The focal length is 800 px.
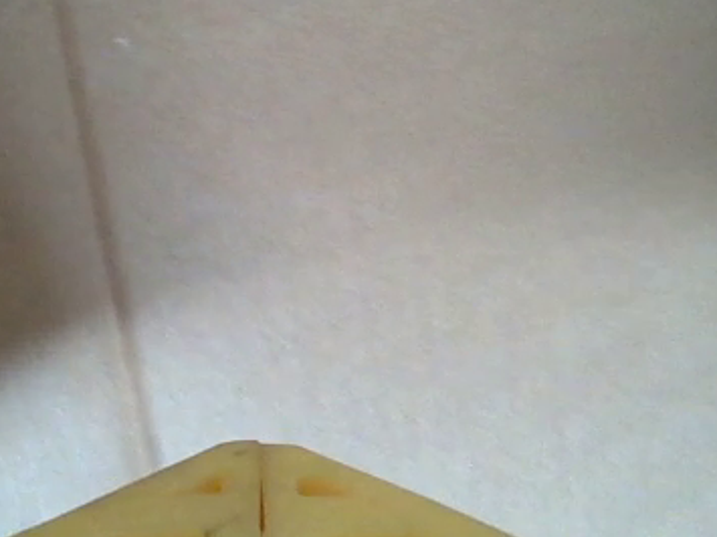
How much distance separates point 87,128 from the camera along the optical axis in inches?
4.20

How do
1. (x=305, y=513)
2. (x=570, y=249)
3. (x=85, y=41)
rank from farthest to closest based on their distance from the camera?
1. (x=570, y=249)
2. (x=85, y=41)
3. (x=305, y=513)

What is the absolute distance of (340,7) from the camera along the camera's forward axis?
129 millimetres

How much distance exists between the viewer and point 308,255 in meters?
0.13

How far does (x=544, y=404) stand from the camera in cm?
17.9

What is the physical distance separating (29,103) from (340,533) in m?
0.07

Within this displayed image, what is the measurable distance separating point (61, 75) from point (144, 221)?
2.4 centimetres

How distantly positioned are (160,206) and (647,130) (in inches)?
4.66

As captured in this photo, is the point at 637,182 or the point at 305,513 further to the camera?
the point at 637,182

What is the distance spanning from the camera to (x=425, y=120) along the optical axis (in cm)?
14.5

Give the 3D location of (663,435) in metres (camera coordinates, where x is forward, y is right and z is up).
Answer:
(0.209, 0.073, -0.040)

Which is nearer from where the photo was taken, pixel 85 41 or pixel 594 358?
pixel 85 41

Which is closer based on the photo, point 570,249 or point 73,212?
point 73,212

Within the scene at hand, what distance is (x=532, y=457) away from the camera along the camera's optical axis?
17.9cm

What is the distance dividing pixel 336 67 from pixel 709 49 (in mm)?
109

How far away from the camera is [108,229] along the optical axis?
11.1 cm

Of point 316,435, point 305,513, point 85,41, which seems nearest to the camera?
point 305,513

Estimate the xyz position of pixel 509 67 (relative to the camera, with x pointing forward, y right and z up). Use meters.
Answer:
(0.156, 0.029, 0.039)

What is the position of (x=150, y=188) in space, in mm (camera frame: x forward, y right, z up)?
(114, -30, 12)

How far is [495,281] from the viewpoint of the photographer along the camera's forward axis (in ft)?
0.54

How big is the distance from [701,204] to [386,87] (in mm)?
102

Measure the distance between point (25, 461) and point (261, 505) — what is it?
5.0 centimetres

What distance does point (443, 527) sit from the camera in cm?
7.5
